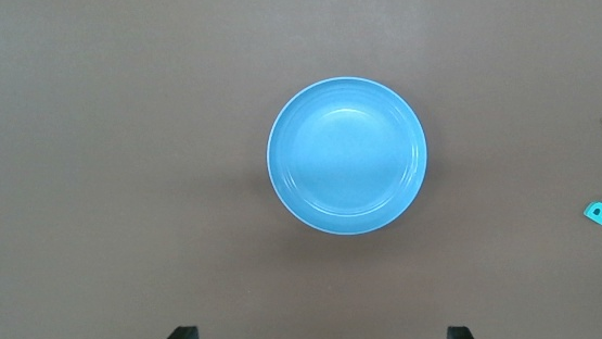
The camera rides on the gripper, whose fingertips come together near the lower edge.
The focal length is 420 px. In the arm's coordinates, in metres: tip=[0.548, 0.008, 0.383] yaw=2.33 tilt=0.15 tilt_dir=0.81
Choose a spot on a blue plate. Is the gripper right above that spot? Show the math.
Blue plate: pixel (345, 145)
Going straight down, the gripper lands at: (339, 153)
Offset right in the image ≈ 0.007 m
Offset up in the image ≈ 0.011 m
Image right, in the arm's axes = (cos(yaw), sin(yaw)) = (cos(2.33), sin(2.33)) = (-0.688, 0.725)
Image up, in the arm's axes = (-sin(yaw), cos(yaw)) = (-0.725, -0.688)
Move = offset right * image right + offset up * image up = 0.007 * (-0.688, 0.725) + 0.011 * (-0.725, -0.688) = (-0.013, -0.002) m
Goal = tip + move = (0.548, 0.008) + (-0.013, -0.002) = (0.535, 0.006) m
Length of the move = sqrt((-0.013)^2 + (-0.002)^2) = 0.013 m
Lined up (within 0.02 m)? 0.013 < 0.02, so yes
